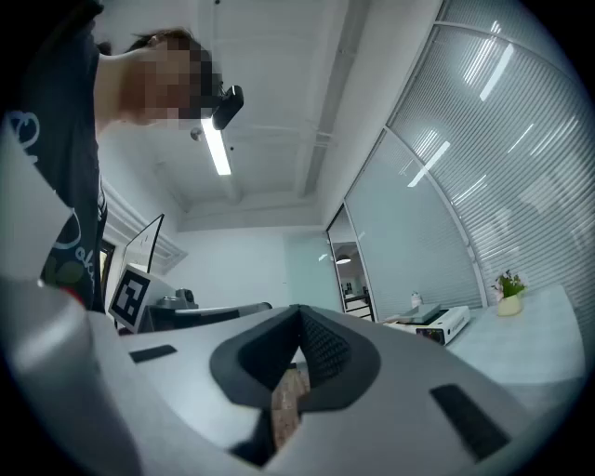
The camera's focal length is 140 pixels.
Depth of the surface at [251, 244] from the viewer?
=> 260.7 centimetres
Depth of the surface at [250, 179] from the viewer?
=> 279.6 centimetres
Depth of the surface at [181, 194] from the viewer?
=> 254.4 centimetres
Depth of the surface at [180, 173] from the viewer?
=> 211.9 centimetres
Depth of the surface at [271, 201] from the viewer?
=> 308.9 centimetres
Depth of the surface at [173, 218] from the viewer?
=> 241.7 centimetres
